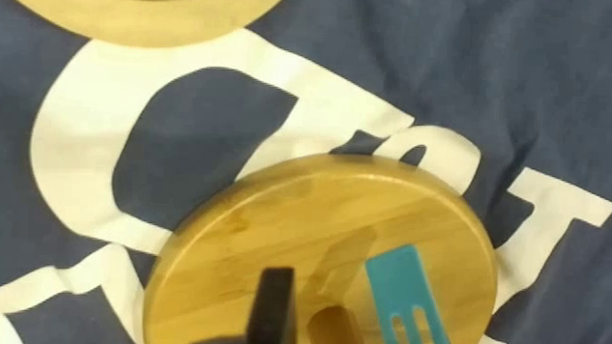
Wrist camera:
- depth at point (474, 34): 11 in
- point (117, 155) camera range: 11 in
- range to point (28, 100): 10 in
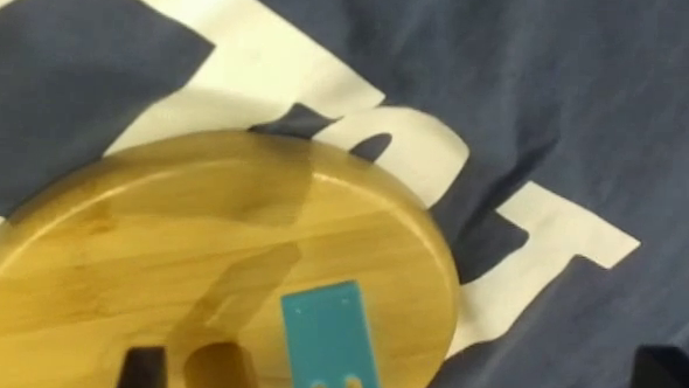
- depth at the peg at (329, 346): 9 in
- point (505, 195) camera range: 10 in
- range to point (91, 187): 9 in
